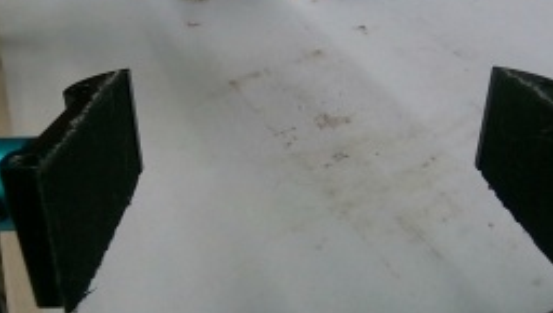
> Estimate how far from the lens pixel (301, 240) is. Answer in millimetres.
Close to 226mm.
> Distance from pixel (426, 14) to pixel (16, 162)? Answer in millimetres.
approx 370mm
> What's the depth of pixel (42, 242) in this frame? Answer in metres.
Roughly 0.071m from the viewpoint.
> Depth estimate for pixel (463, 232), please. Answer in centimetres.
It's 22.6cm away.
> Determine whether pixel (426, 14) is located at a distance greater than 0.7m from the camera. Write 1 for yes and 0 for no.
0
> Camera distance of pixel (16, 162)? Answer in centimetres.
I'd estimate 6.9cm.
